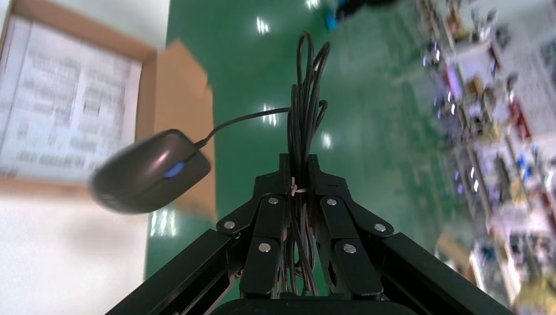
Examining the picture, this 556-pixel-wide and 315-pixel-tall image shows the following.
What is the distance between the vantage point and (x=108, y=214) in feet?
1.16

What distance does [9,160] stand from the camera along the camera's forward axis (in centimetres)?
30.7

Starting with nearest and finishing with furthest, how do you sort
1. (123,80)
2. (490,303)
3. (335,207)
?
(490,303) → (335,207) → (123,80)

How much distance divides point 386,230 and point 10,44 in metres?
0.44

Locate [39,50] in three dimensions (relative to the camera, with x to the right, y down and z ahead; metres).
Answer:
(-0.281, -0.126, 0.348)

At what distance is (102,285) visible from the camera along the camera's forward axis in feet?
1.09

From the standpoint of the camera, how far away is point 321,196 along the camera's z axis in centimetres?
11.8

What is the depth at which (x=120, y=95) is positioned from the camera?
0.39m

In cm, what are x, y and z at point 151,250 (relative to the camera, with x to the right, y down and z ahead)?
(-16.1, 11.8, 37.5)

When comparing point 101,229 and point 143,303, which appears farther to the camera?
point 101,229

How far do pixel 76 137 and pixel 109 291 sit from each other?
18.3cm

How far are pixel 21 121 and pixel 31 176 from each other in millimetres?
61

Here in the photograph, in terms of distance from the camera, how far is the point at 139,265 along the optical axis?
1.185 feet

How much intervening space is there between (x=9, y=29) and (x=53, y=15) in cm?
4.6

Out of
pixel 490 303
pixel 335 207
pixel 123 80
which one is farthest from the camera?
pixel 123 80

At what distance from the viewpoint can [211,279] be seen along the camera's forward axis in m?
0.09

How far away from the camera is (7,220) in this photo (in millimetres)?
297

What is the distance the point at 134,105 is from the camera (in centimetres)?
40.2

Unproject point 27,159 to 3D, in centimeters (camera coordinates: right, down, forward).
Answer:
(-26.8, 0.2, 31.6)

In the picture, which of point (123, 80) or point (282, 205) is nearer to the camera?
point (282, 205)

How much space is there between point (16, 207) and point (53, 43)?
197 millimetres

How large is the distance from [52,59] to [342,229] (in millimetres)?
413

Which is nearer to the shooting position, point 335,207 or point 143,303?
point 143,303
